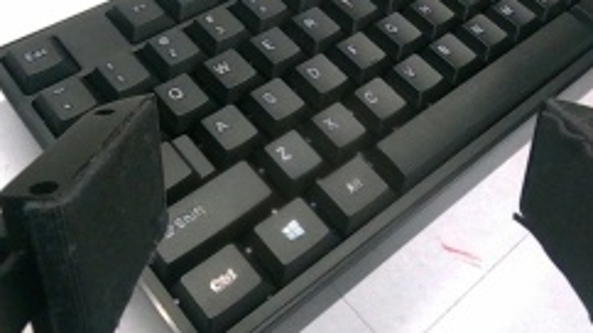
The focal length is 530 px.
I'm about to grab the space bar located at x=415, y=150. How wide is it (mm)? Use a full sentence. For the space bar located at x=415, y=150, the width is 17mm.
